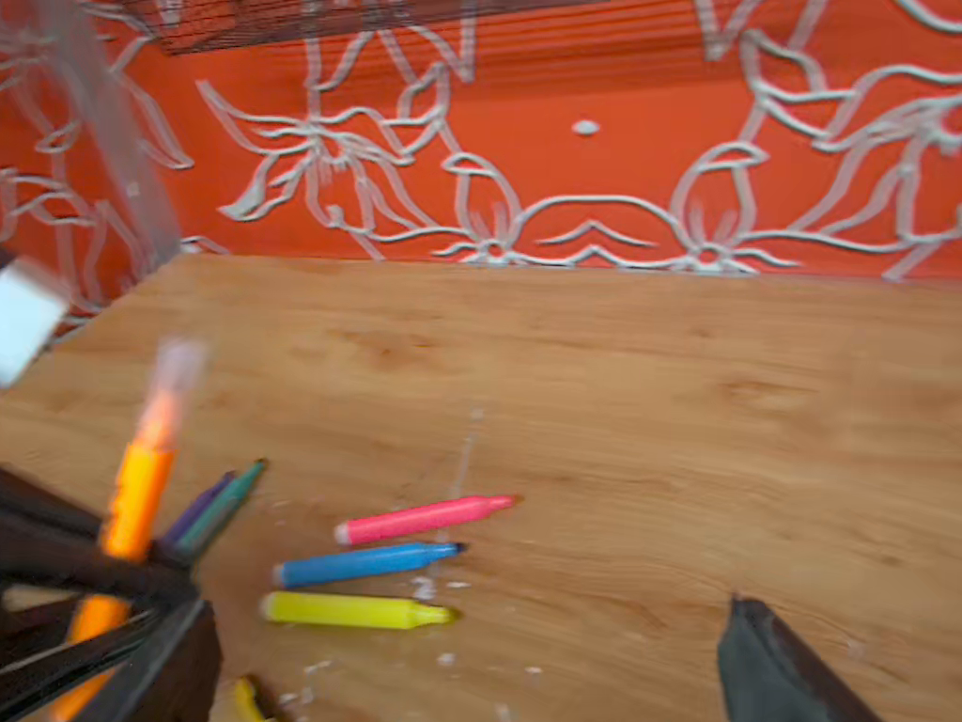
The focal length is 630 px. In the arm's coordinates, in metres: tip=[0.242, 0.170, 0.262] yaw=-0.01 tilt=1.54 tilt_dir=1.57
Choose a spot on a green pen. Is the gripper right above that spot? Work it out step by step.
Green pen: at (228, 499)
Spot straight below the gripper: below the image
Error right in the image ≈ -0.228 m
Error up in the image ≈ 0.280 m
Image right, in the arm's axes = (cos(yaw), sin(yaw)) = (cos(-0.01), sin(-0.01)) = (1.000, -0.010)
Image up, in the arm's axes = (-sin(yaw), cos(yaw)) = (0.010, 1.000)
Move = error right · image right + error up · image up = -0.228 · (1.000, -0.010) + 0.280 · (0.010, 1.000) = (-0.225, 0.282) m
New position = tip + move = (0.242, 0.170) + (-0.225, 0.282) = (0.017, 0.452) m
Distance to move = √((-0.225)² + 0.282²) = 0.361 m
Lined up (within 0.02 m)? 0.361 ≥ 0.02, so no
